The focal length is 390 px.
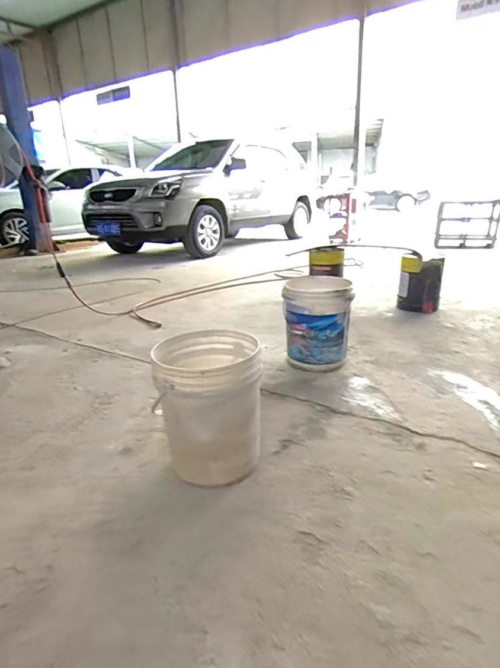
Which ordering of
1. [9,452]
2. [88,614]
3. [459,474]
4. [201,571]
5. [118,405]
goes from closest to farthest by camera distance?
[88,614], [201,571], [459,474], [9,452], [118,405]

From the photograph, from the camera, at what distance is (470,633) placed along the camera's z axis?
0.687m

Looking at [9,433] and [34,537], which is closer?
[34,537]

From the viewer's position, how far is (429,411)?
53.79 inches

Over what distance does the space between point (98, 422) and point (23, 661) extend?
765 mm

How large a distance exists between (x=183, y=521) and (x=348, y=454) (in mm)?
512

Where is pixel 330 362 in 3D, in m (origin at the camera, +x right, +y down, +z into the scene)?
(0.345, 0.121, 1.675)

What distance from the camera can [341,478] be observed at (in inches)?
42.81

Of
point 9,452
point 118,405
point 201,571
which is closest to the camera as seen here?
point 201,571

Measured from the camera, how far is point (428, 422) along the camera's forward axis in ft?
4.294

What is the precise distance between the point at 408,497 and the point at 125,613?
70.6 centimetres

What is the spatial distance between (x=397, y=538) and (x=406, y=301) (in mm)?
1806

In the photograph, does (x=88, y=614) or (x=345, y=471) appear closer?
(x=88, y=614)

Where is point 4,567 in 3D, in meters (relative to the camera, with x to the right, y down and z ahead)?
(-0.533, 0.506, 0.847)

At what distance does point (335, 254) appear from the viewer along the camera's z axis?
2.804 metres

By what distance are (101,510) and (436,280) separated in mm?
2116

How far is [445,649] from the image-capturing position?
2.182 feet

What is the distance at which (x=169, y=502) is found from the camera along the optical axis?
101.4cm

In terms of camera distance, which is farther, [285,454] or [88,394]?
[88,394]

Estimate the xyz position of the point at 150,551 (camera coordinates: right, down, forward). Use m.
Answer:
(-0.225, 0.492, 0.884)

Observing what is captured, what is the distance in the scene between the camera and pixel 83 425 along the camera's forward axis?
136.3cm

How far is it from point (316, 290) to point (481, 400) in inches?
28.66

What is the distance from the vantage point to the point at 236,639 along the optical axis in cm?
69.6
